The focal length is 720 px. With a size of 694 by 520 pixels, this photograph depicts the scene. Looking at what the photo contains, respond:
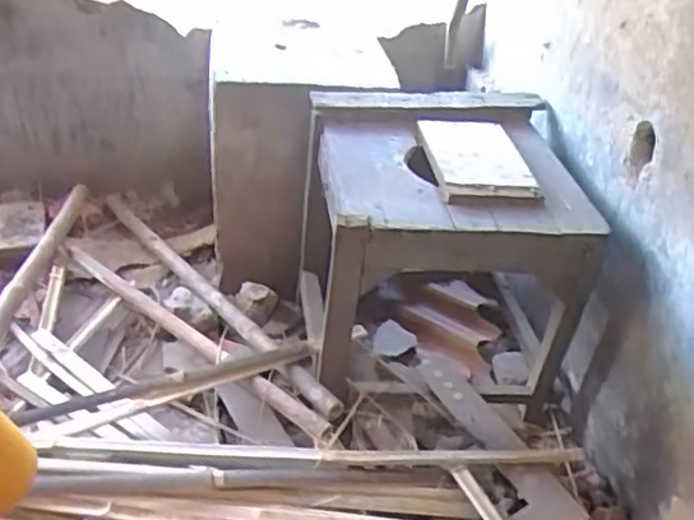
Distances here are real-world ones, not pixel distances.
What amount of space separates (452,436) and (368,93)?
0.652m

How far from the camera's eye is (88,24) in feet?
5.272

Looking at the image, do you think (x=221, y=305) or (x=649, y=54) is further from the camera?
(x=221, y=305)

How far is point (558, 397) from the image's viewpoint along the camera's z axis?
1.332 metres

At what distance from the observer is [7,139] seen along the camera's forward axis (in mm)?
1766

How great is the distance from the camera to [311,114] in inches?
51.47

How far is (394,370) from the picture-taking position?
4.559 feet

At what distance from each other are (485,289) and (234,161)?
59.9 centimetres

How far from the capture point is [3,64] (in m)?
1.712

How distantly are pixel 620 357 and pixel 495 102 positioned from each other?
0.533 meters

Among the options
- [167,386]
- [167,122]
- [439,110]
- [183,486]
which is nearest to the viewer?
[183,486]

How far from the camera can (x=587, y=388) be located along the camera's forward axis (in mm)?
1270

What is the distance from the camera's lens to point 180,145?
5.250 feet

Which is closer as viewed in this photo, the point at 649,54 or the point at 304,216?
the point at 649,54

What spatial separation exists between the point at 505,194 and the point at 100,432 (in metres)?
0.755

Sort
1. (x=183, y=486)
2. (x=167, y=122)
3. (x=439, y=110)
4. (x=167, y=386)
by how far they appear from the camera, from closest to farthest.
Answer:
(x=183, y=486) < (x=167, y=386) < (x=439, y=110) < (x=167, y=122)

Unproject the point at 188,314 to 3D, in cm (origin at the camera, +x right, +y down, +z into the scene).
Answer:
(-31.6, 10.8, 143.0)

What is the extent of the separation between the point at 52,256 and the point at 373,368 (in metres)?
0.734

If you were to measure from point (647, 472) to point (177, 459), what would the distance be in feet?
2.392

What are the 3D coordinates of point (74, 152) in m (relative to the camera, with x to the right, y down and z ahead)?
(-0.662, -0.262, 1.747)

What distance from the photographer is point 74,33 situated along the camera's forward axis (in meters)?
1.633

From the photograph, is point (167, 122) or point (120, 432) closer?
point (120, 432)

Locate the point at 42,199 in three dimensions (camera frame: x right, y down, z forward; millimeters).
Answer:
(-751, -150, 1775)
